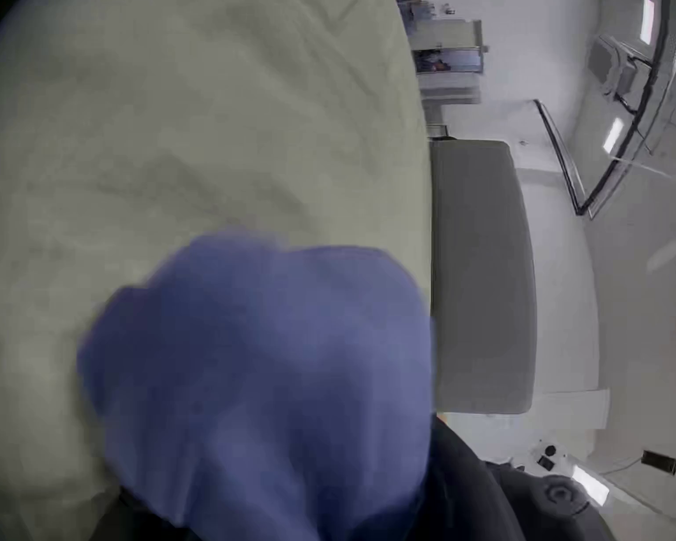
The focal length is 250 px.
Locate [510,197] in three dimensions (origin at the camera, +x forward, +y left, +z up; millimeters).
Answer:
(1011, -837, 380)

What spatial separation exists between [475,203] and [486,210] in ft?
0.20

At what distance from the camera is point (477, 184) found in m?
1.10

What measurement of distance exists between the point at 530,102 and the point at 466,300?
26.585 feet

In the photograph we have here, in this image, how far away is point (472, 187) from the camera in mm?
1114

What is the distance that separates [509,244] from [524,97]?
311.12 inches

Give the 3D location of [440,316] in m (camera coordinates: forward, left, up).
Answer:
(1.031, -0.453, -0.200)

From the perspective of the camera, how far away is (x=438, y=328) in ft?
3.35

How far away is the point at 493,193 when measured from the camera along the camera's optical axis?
105.5 cm

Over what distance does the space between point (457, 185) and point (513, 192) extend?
0.29 m

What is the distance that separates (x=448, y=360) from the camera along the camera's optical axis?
968 mm

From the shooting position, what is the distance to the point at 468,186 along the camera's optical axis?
112.4cm

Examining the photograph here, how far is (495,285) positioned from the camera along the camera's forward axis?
0.96 m

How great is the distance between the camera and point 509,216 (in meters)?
0.99

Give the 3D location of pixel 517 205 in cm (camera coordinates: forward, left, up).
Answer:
(98.4, -86.0, 33.4)

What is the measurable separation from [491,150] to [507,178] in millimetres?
214

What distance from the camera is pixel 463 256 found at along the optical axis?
3.443 ft
